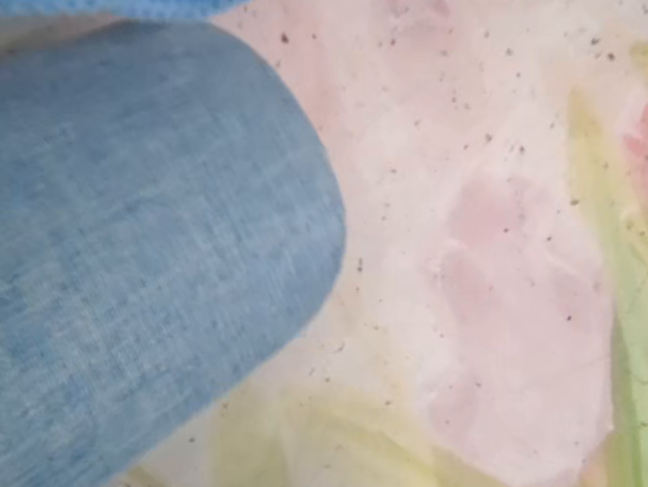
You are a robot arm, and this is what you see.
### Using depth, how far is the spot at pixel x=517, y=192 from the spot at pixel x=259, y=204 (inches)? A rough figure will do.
They're about 3 inches apart.

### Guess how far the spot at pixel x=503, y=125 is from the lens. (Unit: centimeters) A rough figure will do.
Roughly 18 centimeters from the viewpoint.

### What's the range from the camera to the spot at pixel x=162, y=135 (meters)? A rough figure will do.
I'd say 0.12 meters.

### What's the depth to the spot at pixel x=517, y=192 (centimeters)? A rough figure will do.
18 centimeters.

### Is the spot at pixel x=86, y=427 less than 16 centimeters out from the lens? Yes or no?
Yes

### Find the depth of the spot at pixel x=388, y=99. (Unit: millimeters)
Approximately 171 millimeters.

